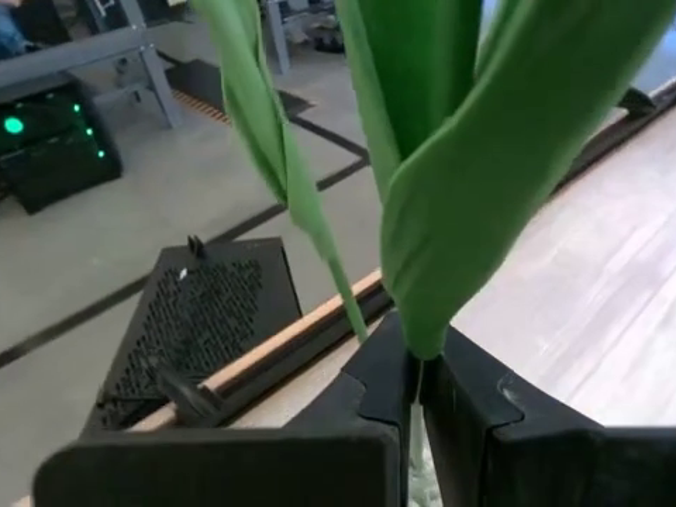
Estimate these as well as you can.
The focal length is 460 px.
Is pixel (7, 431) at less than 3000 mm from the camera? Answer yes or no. yes
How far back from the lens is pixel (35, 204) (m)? 2.452 m
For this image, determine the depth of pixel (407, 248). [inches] 3.0 in
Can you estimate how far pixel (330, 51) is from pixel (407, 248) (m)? 3.784 m
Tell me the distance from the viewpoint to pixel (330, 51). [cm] 352.5 cm
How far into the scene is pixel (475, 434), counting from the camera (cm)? 6.1 cm
